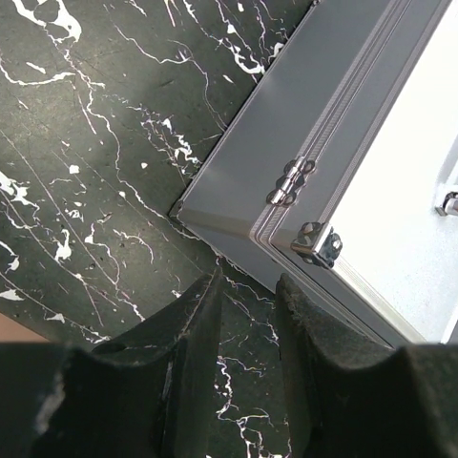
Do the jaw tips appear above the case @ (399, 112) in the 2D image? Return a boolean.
False

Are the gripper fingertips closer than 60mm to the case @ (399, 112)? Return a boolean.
False

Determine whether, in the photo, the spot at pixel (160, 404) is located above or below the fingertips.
Below

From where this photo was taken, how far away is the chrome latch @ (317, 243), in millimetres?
Approximately 172mm

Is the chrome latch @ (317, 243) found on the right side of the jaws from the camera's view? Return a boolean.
True

